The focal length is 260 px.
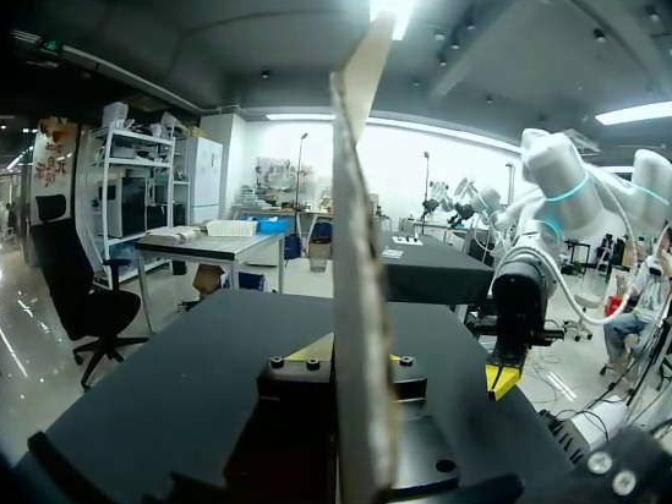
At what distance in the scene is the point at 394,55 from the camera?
2835 millimetres

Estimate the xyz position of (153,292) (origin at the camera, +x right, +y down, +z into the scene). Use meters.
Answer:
(-1.900, 0.440, 2.177)

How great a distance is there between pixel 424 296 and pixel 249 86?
4.553 meters

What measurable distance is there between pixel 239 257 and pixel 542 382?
2.081 metres

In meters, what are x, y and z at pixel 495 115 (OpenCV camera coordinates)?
(2.980, -2.546, 3.660)

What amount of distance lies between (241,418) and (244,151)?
497.4 centimetres

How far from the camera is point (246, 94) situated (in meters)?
3.791

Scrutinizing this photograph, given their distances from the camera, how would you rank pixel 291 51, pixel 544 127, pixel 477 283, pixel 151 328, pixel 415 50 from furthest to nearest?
pixel 544 127 → pixel 291 51 → pixel 415 50 → pixel 151 328 → pixel 477 283

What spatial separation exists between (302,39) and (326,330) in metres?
3.648

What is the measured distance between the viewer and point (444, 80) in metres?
2.807

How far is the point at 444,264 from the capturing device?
3.909 ft

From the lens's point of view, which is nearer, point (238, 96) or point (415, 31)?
point (415, 31)

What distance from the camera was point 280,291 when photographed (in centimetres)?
229.2

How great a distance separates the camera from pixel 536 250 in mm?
304

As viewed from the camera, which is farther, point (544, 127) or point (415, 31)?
point (544, 127)

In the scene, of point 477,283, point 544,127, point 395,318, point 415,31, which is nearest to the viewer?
point 395,318

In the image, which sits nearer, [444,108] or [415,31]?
[415,31]

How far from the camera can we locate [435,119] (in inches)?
149.68

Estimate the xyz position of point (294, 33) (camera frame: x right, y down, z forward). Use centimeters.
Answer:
(-55.5, -280.2, 239.7)

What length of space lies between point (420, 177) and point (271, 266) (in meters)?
3.064

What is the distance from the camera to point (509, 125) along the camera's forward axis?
368.3 cm

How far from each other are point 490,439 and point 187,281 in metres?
3.082

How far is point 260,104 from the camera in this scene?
384.9cm
